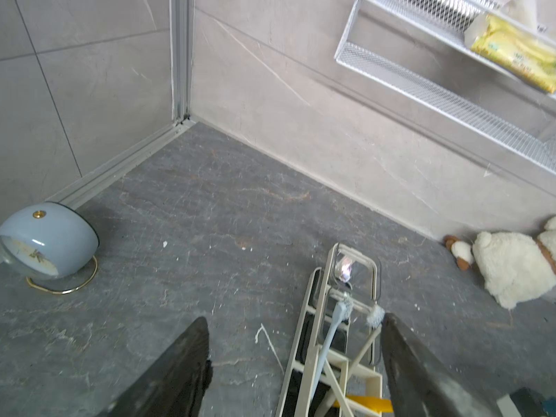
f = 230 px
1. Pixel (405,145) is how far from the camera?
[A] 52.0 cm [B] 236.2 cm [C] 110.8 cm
[A]
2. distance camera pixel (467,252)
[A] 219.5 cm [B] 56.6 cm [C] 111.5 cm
[B]
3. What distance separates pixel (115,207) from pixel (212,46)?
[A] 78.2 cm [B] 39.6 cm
[B]
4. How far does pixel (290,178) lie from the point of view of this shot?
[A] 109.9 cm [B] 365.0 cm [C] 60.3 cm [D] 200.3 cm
[C]
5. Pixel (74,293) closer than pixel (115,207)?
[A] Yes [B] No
[A]
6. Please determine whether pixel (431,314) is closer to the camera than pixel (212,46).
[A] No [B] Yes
[B]
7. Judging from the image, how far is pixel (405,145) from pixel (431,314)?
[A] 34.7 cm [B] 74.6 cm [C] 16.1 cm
[A]
